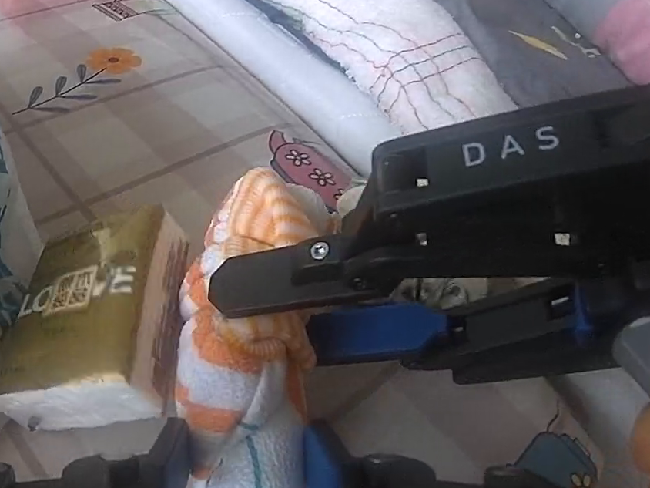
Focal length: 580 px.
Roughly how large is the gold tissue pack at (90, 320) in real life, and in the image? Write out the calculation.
True span ≈ 6.7 cm
Edge pixels: (77, 427), (104, 219)
Span in pixels = √((104 − 77)² + (427 − 219)²) = 210 px
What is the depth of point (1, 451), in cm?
17.1
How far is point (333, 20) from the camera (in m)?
0.352
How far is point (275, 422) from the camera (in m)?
0.153
